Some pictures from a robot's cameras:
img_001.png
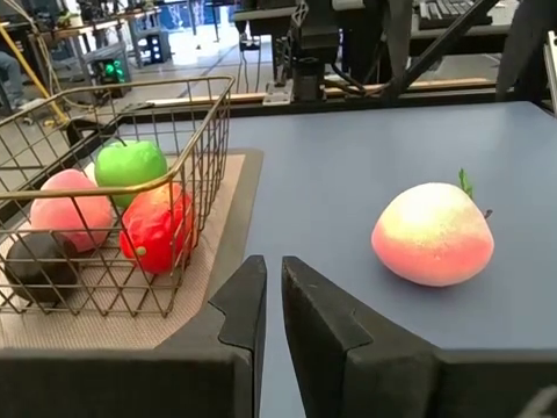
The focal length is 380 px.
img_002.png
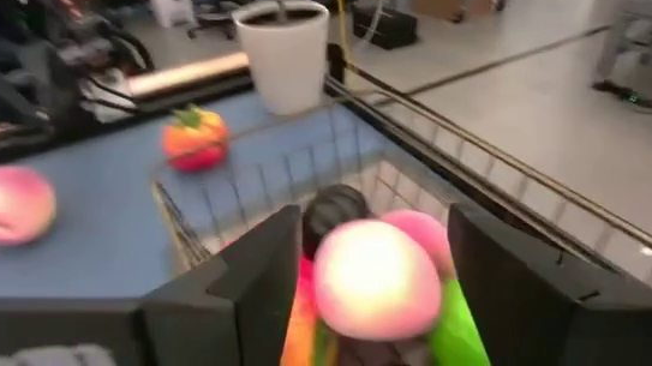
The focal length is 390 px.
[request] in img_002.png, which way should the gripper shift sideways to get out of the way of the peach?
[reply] right
